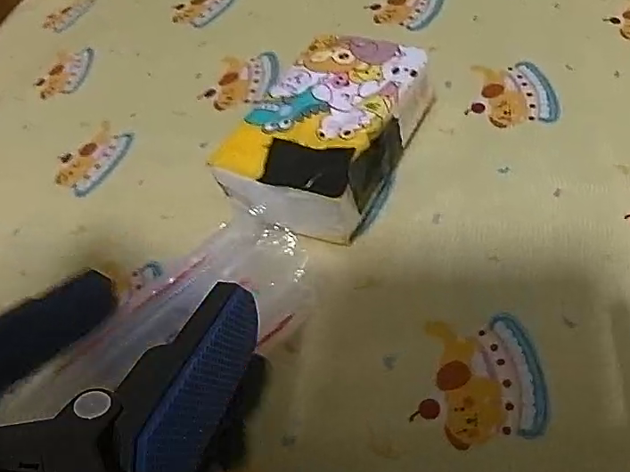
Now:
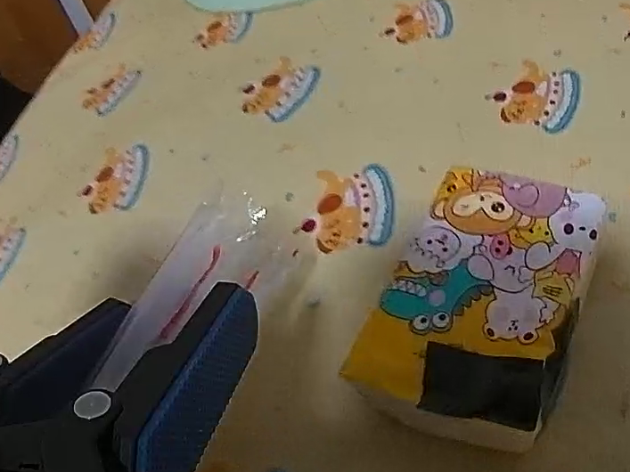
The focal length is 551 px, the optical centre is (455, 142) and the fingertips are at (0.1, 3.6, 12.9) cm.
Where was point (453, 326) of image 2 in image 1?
[293, 128]
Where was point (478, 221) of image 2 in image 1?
[326, 64]
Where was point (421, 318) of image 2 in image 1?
[270, 123]
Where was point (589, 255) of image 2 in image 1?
[408, 87]
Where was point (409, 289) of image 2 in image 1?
[266, 107]
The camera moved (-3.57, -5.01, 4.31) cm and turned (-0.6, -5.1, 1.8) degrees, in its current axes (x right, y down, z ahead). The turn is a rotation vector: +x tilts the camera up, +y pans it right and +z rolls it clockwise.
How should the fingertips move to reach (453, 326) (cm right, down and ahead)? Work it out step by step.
Match in image 1: (293, 128)
Lens distortion: small
With the camera's turn undone = (293, 128) rotated by (0.6, 5.1, -1.8) degrees = (345, 127)
Shift in y = 127 - 326 = -199 px
Pixels from centre = 127 - 142 = -15 px
Depth = (focal length * move down - pixels from centre * move ahead) / shift = (551 * (-5.01) - (-15) * 4.31) / (-199) = (-2760.51 - (-64.65)) / (-199) = -2695.86 / (-199) = 13.5 cm
Right of the camera ≈ -0.1 cm
Down from the camera ≈ 4.7 cm
Offset = (right, down, depth) - fingertips = (-0.1, 4.7, 13.5) - (0.1, 3.6, 12.9) = (-0.2, 1.1, 0.6) cm
Is that point where the fingertips would close? maybe
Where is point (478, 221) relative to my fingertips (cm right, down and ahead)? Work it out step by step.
Match in image 1: (326, 64)
Lens distortion: small
With the camera's turn undone = (326, 64) rotated by (0.6, 5.1, -1.8) degrees = (374, 63)
Shift in y = 63 - 221 = -158 px
Pixels from centre = 63 - 142 = -79 px
Depth = (focal length * move down - pixels from centre * move ahead) / shift = (551 * (-5.01) - (-79) * 4.31) / (-158) = (-2760.51 - (-340.49)) / (-158) = -2420.02 / (-158) = 15.3 cm
Right of the camera = (x - centre x) * depth / focal length = (478 - 455) * 15.3 / 551 = 0.6 cm
Down from the camera = (y - centre y) * depth / focal length = (221 - 142) * 15.3 / 551 = 2.2 cm
Offset = (right, down, depth) - fingertips = (0.6, 2.2, 15.3) - (0.1, 3.6, 12.9) = (0.5, -1.4, 2.4) cm
Is that point where the fingertips would close? no
